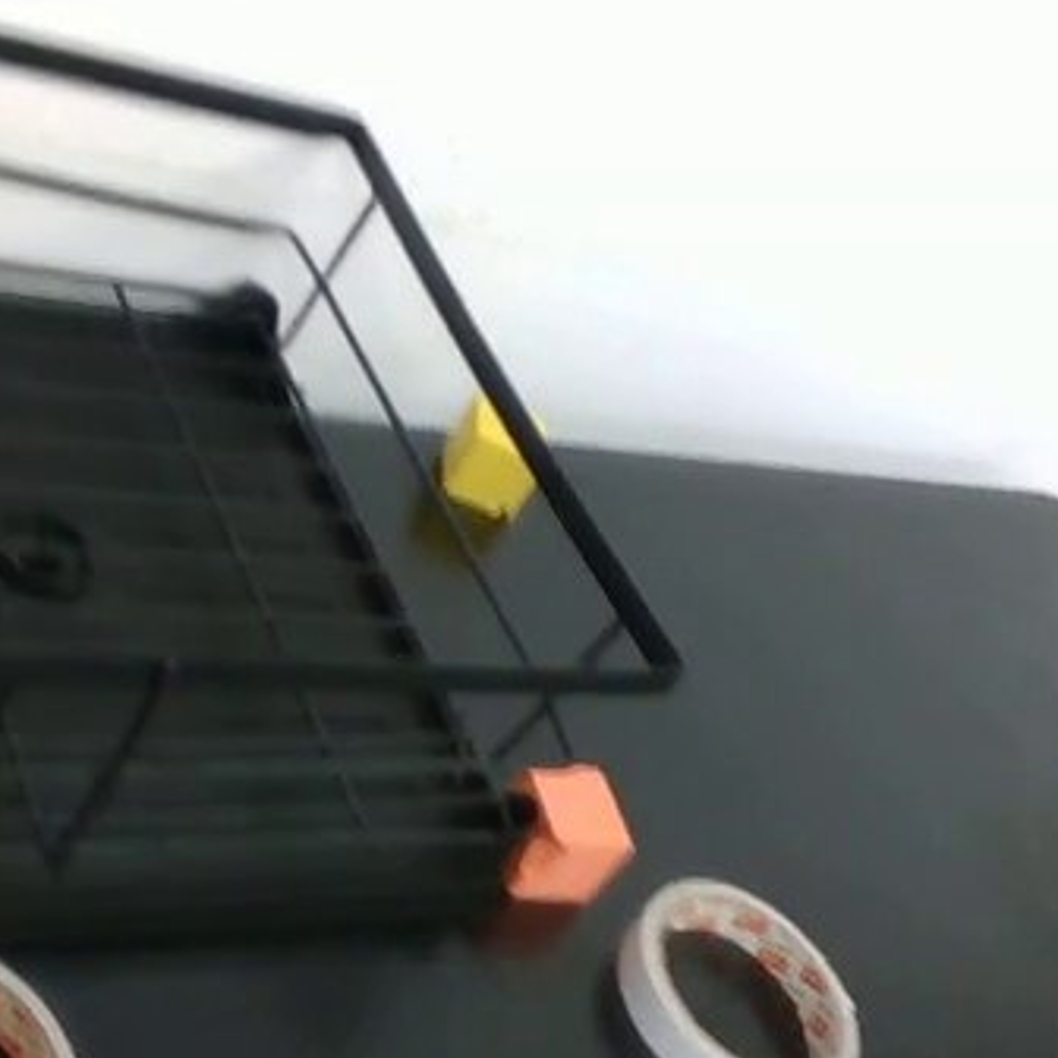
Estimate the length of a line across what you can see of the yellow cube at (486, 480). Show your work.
Real size ≈ 4.9 cm
Endpoints: (457, 427), (507, 518)
Size in the image = √((507 - 457)² + (518 - 427)²) = 104 px
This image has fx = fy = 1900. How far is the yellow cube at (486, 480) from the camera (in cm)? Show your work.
Distance from the camera = focal length × real size / size in the image = 1900 × 4.9 / 104 = 89.5 cm
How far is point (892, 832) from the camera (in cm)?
87.7
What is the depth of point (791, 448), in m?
1.078
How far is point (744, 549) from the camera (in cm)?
99.7
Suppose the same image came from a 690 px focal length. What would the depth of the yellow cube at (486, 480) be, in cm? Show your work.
Distance from the camera = focal length × real size / size in the image = 690 × 4.9 / 104 = 32.5 cm
